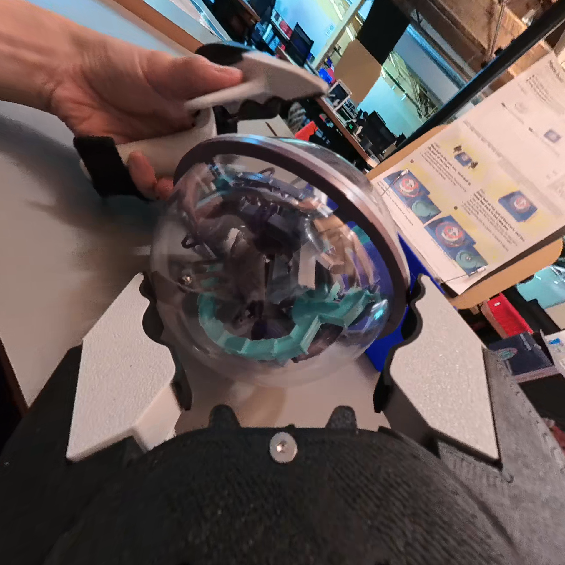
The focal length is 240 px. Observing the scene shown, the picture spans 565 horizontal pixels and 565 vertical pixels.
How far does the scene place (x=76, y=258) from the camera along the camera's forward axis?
0.532ft

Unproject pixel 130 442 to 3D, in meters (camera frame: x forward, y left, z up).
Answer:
(0.055, 0.035, -0.037)

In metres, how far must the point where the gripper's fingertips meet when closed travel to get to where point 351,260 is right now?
0.057

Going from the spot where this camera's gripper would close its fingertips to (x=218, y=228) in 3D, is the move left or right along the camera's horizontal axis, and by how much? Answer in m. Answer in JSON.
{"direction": "left", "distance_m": 0.029}

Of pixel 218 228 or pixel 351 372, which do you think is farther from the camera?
pixel 351 372

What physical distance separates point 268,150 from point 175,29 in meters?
0.688

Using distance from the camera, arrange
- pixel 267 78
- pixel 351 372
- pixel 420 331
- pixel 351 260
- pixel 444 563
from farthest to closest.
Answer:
pixel 351 372 → pixel 267 78 → pixel 351 260 → pixel 420 331 → pixel 444 563

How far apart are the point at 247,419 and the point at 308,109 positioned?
7.411 ft

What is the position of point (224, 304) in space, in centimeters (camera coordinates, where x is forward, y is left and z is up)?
(11.8, 2.9, -1.1)

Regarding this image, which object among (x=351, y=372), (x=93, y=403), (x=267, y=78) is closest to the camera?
(x=93, y=403)

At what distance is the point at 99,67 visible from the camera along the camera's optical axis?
0.146 m

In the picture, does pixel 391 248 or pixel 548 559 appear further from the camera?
pixel 391 248

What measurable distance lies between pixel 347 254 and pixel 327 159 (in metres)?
0.043

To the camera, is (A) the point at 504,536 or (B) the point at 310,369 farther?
(B) the point at 310,369

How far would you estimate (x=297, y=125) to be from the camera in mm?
2652

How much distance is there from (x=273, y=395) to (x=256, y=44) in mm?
5620

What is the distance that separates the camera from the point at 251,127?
1.829 feet

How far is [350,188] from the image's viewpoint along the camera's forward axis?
0.314 ft

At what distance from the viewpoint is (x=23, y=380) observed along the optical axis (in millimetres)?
117

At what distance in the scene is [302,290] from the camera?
109 millimetres

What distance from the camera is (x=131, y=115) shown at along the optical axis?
16.6 centimetres

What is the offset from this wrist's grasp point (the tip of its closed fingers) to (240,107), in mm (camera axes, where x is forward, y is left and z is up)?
(13, 29, 107)

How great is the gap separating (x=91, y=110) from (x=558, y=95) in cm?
76.8

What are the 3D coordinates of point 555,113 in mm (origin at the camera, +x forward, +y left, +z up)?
(456, -526, 325)

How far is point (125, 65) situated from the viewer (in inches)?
5.67

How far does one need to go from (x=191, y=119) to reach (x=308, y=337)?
0.170 metres

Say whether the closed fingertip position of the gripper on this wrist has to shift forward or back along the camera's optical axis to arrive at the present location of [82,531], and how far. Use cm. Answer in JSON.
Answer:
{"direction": "back", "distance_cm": 11.3}
